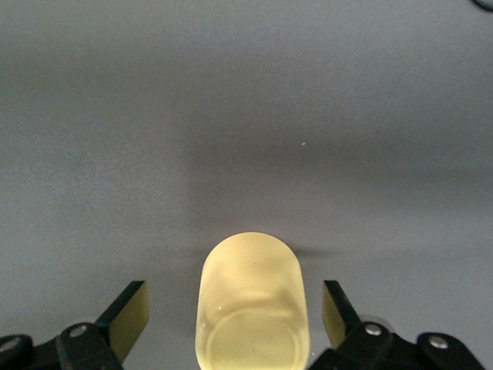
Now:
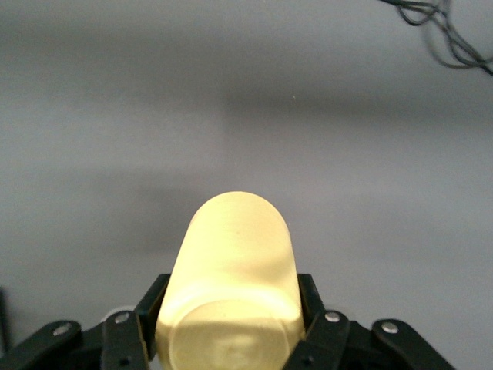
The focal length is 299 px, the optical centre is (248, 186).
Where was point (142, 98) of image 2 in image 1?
[48, 163]
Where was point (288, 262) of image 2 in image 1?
moved
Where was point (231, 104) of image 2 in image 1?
[199, 162]
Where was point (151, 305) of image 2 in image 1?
on the gripper
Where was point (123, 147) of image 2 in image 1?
[22, 246]
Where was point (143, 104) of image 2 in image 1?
[51, 173]
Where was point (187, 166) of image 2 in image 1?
[133, 270]
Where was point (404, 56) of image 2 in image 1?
[479, 64]
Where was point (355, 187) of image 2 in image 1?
[417, 282]
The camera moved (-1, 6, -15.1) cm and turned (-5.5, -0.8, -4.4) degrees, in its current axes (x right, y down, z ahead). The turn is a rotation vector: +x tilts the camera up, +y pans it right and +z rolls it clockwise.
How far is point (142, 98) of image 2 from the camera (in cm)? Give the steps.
In image 1: (48, 163)
Lens distortion: small
Corrected for the turn = (48, 163) rotated by (5.5, 0.8, 4.4) degrees = (55, 119)
Disparity in x = 55 − 142 = -87 px
Pixels from centre = 55 − 248 = -193 px
Depth = (focal length × move right − pixels from centre × move ahead) ÷ disparity = (299 × (-1) − (-193) × (-15.1)) ÷ (-87) = (-299 − 2914.3) ÷ (-87) = -3213.3 ÷ (-87) = 36.9 cm
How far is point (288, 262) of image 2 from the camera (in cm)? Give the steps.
In image 1: it moved, so can't triangulate
Depth by eye ≈ 13.9 cm
